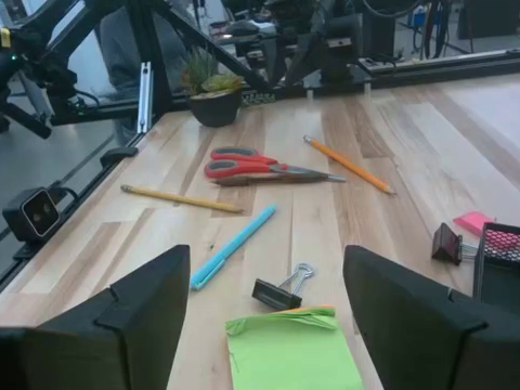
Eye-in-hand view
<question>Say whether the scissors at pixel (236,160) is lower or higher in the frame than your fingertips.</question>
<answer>higher</answer>
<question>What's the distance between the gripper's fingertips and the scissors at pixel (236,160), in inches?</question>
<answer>14.6 inches</answer>
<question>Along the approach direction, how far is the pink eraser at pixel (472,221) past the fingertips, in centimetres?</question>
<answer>18.5 centimetres</answer>
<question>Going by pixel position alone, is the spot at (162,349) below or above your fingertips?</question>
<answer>below</answer>
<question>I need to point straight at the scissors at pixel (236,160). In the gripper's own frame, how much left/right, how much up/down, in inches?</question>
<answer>left: 0.3 inches / down: 2.6 inches</answer>
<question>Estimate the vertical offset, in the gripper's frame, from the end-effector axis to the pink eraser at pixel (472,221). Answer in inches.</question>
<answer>down: 2.9 inches</answer>
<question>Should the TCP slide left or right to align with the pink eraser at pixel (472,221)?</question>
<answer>right</answer>
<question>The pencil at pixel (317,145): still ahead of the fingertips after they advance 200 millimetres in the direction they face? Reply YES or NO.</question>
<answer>YES</answer>
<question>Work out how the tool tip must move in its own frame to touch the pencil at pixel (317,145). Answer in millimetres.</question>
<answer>right: 107 millimetres / down: 52 millimetres / forward: 393 millimetres</answer>
